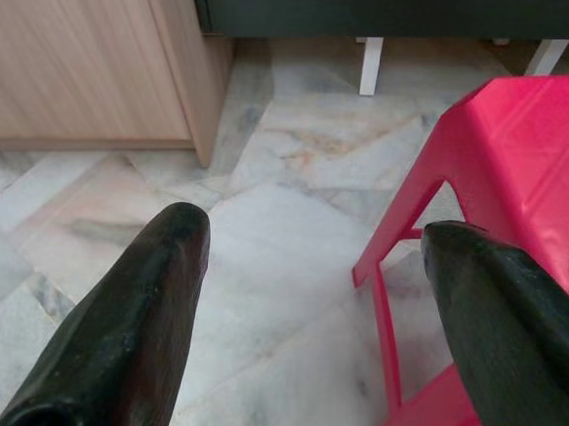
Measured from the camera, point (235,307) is 28in away.
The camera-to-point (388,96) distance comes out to 40in.
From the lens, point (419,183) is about 17in away.
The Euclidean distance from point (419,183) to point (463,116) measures 4in.
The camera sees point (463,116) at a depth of 14in.
